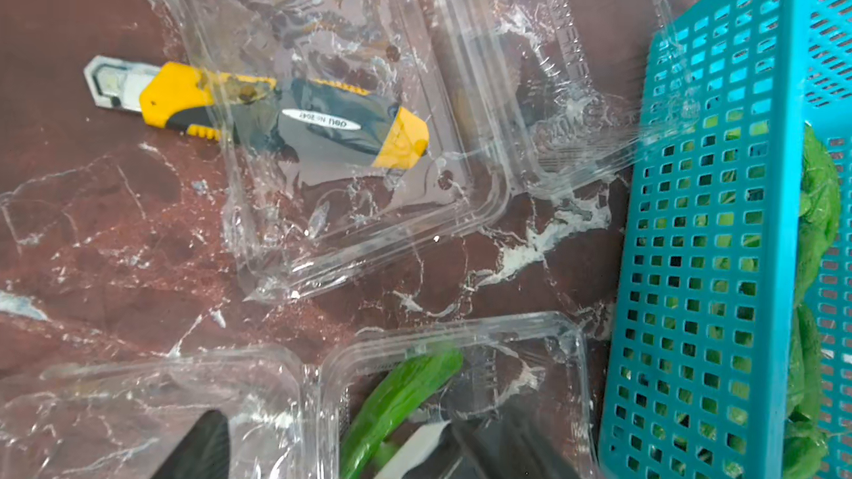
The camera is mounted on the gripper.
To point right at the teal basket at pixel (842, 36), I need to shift 0.308 meters to the right and 0.036 meters up.
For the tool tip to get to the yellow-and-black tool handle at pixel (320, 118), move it 0.019 meters to the left, 0.017 meters up and 0.135 meters forward.
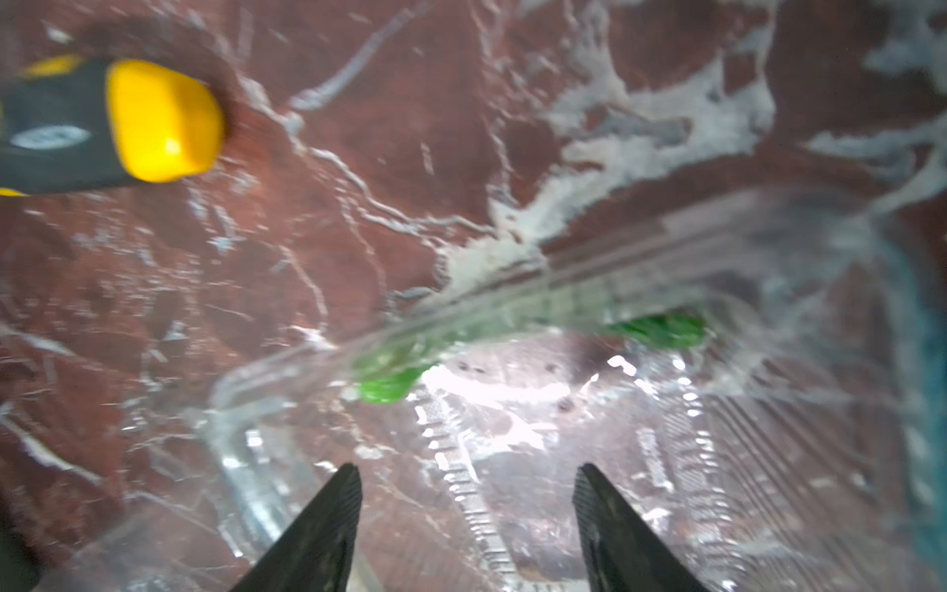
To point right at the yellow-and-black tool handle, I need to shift 0.114 meters to the left and 0.086 meters up.
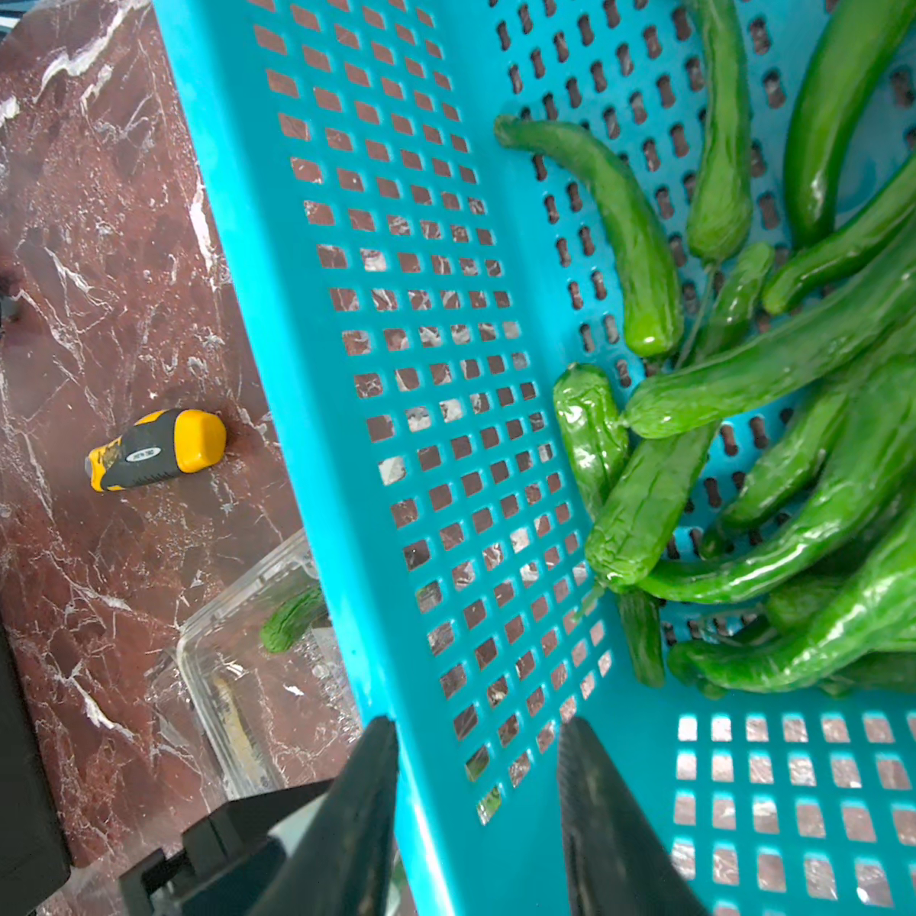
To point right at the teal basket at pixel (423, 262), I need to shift 0.017 meters to the left and 0.065 meters up.
